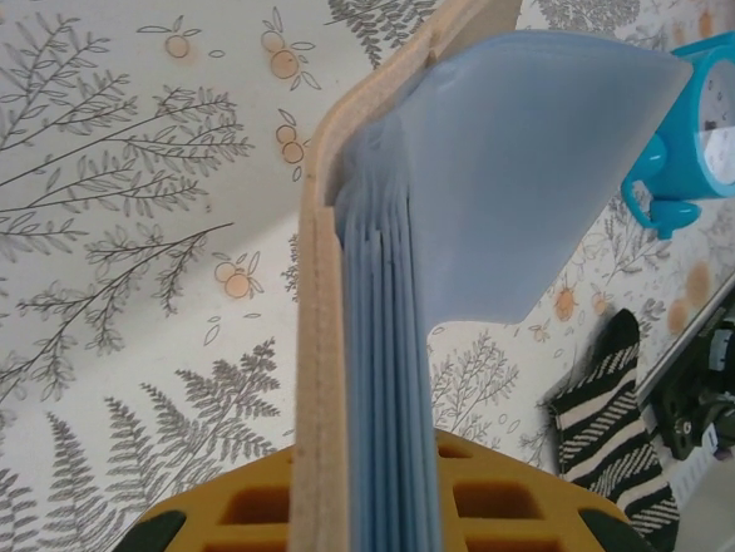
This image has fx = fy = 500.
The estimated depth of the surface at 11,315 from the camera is 164 millimetres.
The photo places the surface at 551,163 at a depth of 102 millimetres.
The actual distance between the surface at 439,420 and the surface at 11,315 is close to 195 millimetres.
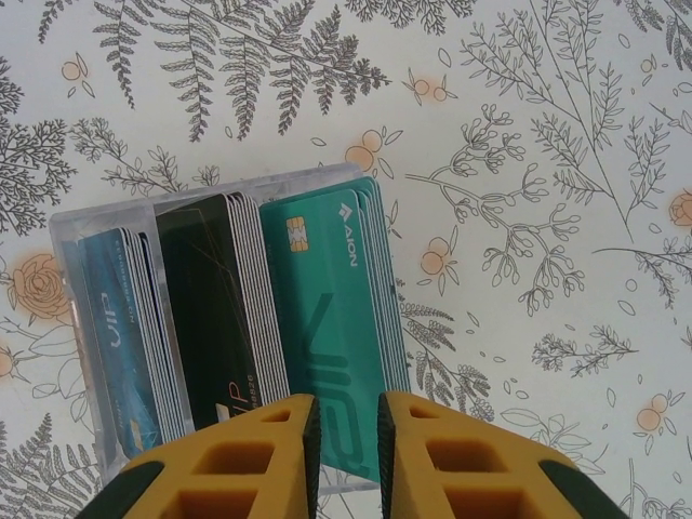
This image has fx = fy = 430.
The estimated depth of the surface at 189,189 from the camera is 184 millimetres.
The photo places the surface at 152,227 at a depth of 135 millimetres.
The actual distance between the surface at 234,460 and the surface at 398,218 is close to 140 millimetres.
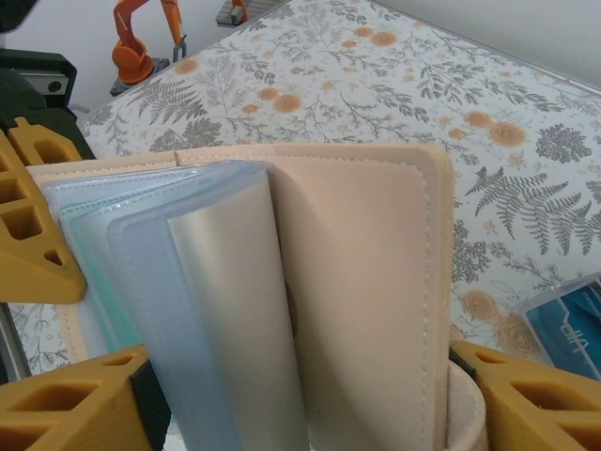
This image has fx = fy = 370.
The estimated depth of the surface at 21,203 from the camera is 124 millimetres.
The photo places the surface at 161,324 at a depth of 71 millimetres.
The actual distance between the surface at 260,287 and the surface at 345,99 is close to 493 millimetres.
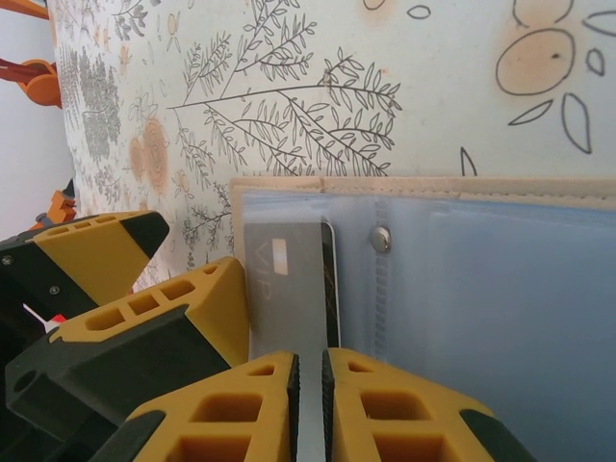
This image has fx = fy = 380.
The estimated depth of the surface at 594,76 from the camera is 60 millimetres.
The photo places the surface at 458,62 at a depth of 77 millimetres.
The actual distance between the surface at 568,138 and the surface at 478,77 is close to 21 millimetres.
